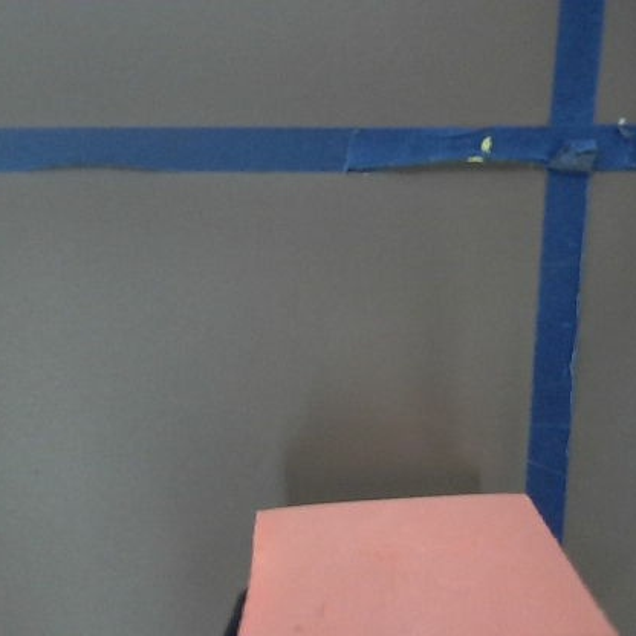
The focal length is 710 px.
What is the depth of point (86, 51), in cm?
15.8
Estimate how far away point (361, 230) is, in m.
0.162
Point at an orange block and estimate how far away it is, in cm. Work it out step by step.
Position in the image: (428, 615)
Edges: (243, 613), (601, 613)
Span in pixels = 601 - 243 = 358 px
True span ≈ 6.0 cm
Depth = focal length * true span / span in pixels = 710 * 6.0 / 358 = 11.9 cm
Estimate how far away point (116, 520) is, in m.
0.176
